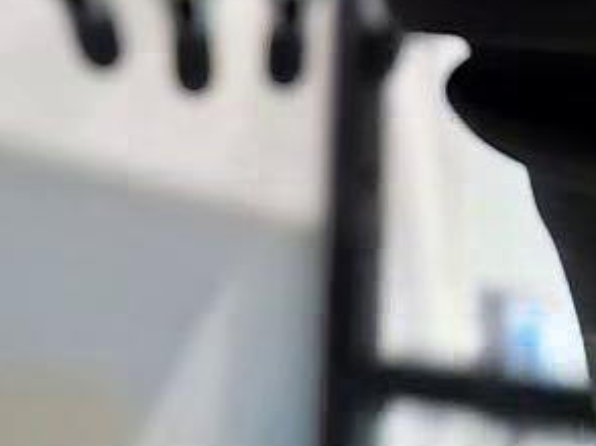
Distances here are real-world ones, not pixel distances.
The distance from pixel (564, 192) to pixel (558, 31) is 4 centimeters.
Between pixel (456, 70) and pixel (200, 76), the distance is 10 centimeters.
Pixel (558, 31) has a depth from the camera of 6 centimeters.
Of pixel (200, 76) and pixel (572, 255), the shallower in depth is pixel (572, 255).
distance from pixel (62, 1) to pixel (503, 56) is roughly 10 centimeters
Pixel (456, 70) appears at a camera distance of 9 centimeters.
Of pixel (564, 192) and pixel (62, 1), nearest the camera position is pixel (564, 192).
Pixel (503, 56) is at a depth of 8 centimeters.
